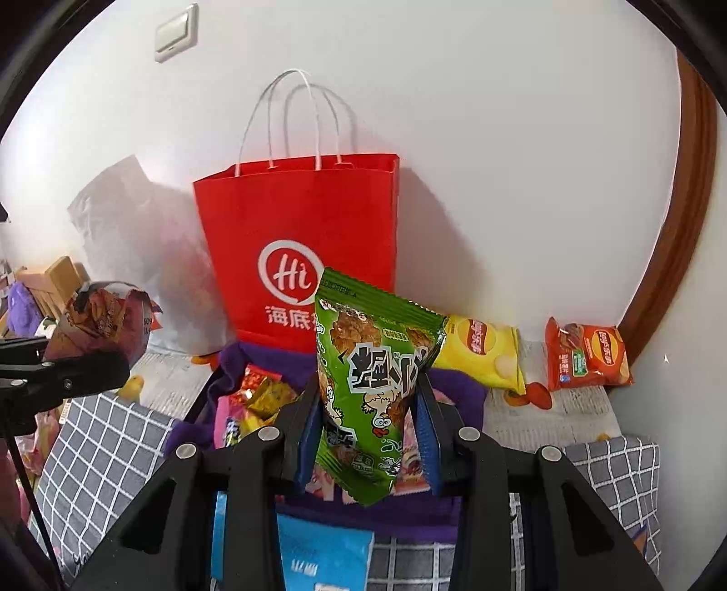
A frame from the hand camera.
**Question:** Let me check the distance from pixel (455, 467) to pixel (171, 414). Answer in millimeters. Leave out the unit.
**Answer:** 395

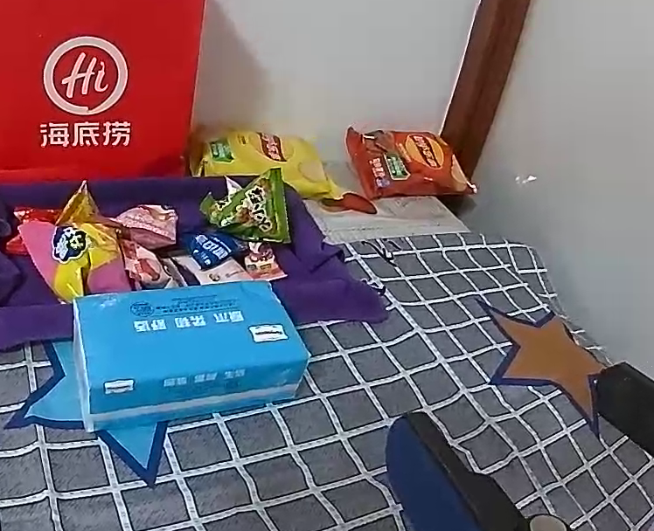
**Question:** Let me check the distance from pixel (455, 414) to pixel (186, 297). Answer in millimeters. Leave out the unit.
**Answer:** 245

